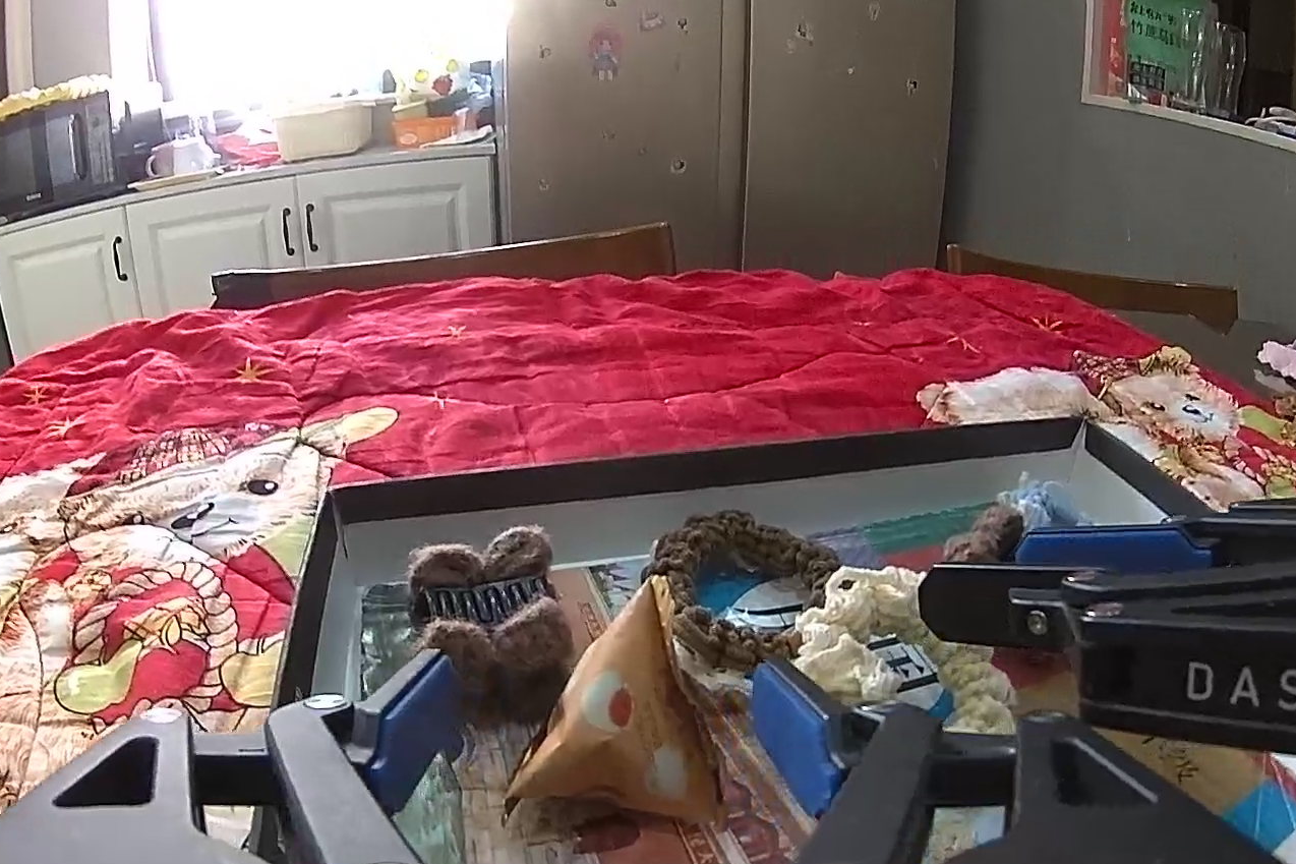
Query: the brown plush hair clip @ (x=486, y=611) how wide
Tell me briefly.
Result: I'd estimate 1.5 inches.
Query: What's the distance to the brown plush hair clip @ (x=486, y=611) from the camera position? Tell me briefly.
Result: It's 7.8 inches away.
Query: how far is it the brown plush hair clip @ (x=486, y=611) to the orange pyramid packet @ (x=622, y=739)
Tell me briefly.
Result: 2.4 inches or so.
